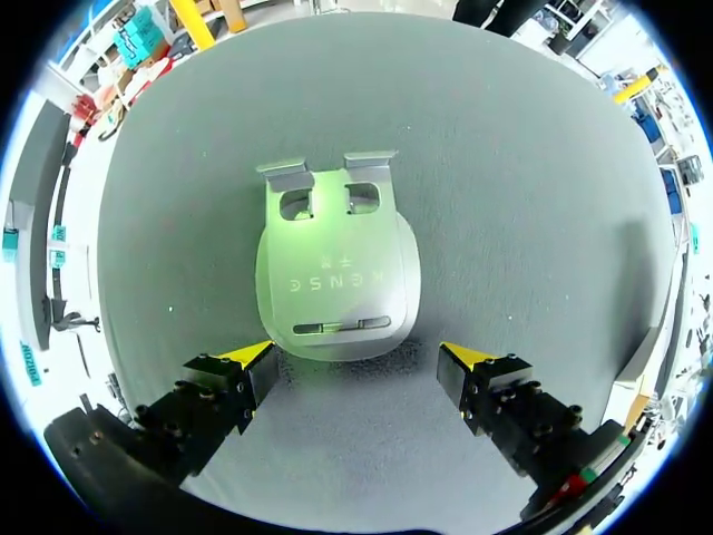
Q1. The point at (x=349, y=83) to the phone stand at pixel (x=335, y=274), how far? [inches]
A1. 5.0 inches

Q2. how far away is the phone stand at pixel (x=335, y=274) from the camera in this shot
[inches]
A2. 3.8 inches

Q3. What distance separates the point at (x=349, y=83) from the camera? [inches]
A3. 4.9 inches

